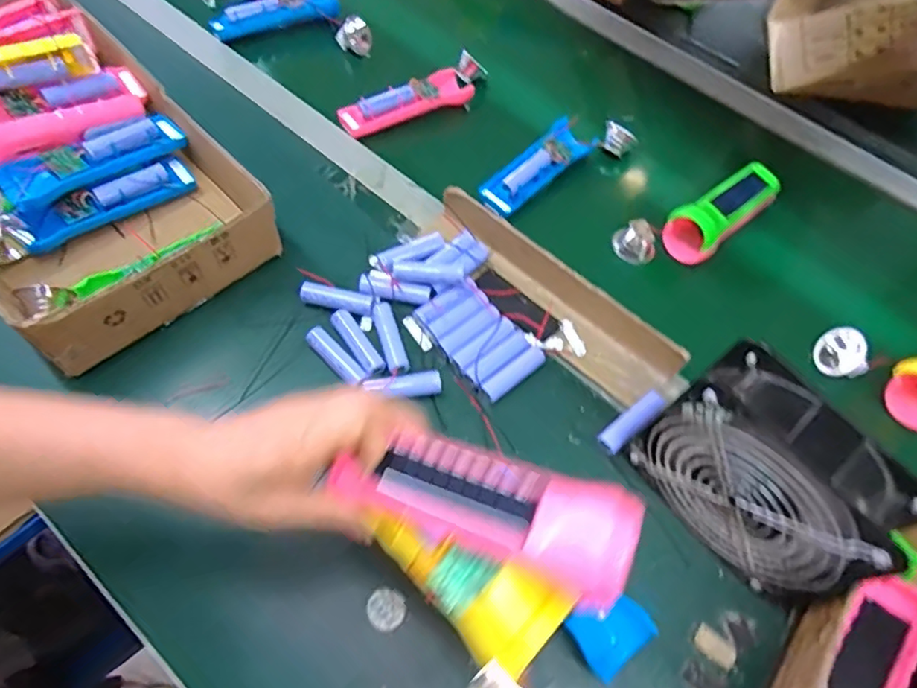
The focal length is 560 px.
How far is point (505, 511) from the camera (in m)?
0.27
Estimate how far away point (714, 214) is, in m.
0.59
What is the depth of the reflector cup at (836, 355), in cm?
53.8
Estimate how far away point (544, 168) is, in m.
0.61
